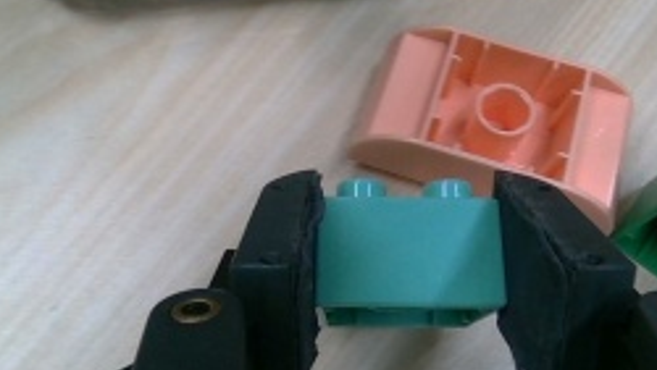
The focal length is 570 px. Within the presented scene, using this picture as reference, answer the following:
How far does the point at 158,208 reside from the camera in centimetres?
14.3

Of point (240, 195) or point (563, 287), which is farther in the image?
point (240, 195)

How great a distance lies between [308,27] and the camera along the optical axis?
0.530 feet

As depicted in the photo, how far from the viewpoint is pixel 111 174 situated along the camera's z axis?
14.7 centimetres

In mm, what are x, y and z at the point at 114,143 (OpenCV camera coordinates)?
(-55, -11, 150)

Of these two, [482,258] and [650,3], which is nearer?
[482,258]

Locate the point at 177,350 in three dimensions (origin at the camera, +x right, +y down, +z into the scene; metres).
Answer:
(-0.017, 0.018, 0.063)

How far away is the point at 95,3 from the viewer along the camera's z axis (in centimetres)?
15.7

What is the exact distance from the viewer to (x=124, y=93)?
156 mm

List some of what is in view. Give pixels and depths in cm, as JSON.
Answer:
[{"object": "teal brick", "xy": [406, 253], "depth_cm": 9.0}, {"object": "peach brick", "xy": [498, 119], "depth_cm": 13.2}]

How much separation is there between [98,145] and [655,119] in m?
0.147

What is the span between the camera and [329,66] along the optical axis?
0.157 m

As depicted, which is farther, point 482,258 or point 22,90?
point 22,90

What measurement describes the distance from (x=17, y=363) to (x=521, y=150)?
124 millimetres

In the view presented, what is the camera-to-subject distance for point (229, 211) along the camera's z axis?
0.467 ft

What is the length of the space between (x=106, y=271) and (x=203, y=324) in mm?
80

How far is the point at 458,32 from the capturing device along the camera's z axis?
0.431 feet
